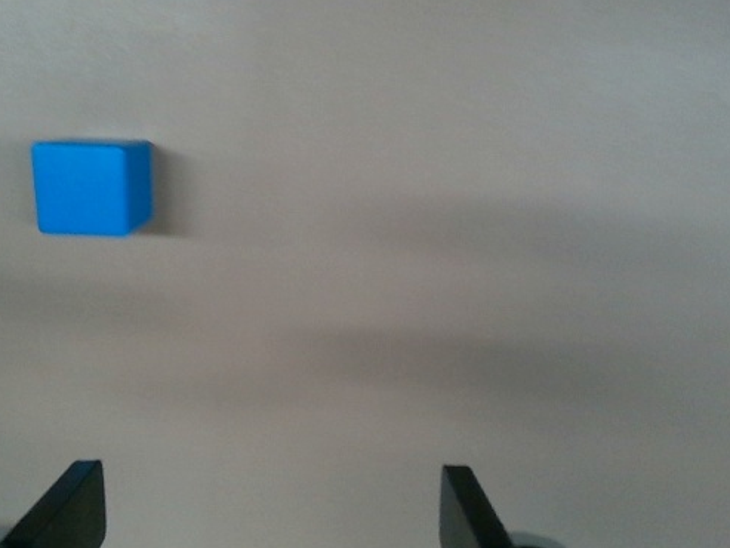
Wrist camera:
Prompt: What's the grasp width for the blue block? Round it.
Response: 6 centimeters

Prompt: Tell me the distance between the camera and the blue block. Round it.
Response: 30 centimeters

